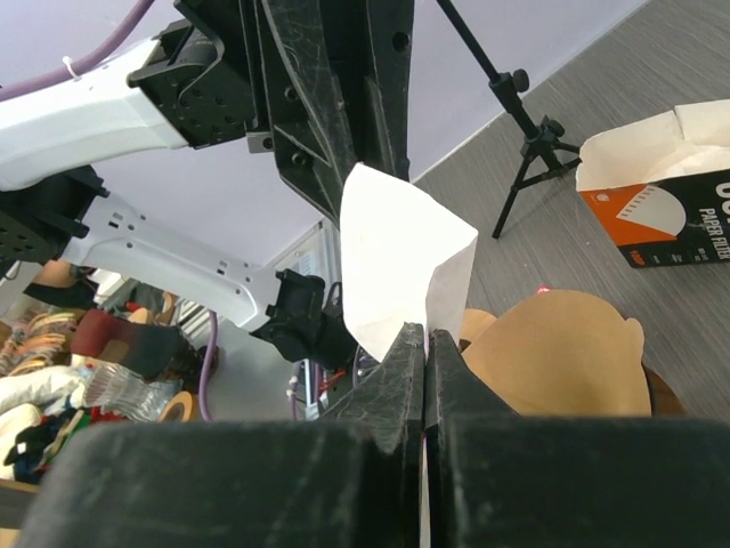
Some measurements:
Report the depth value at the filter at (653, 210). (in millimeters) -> 385 mm.
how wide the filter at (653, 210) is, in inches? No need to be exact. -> 2 in.
